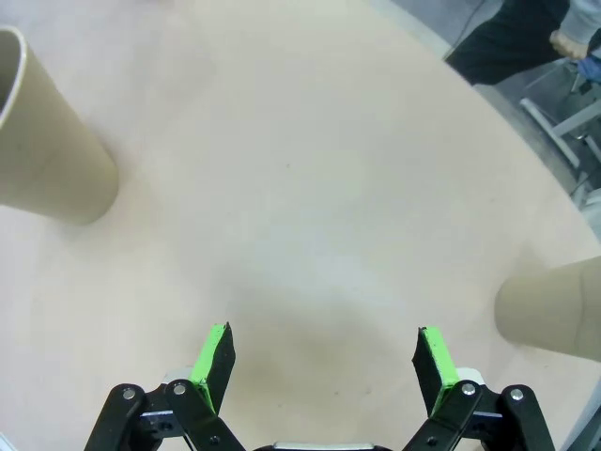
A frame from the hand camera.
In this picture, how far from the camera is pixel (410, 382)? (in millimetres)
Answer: 263 millimetres.
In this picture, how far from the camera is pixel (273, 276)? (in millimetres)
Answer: 260 millimetres.
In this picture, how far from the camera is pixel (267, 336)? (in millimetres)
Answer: 254 millimetres.
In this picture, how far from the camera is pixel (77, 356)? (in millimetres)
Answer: 231 millimetres.
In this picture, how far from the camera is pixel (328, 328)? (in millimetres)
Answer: 260 millimetres.
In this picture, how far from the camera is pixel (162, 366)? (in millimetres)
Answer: 240 millimetres.
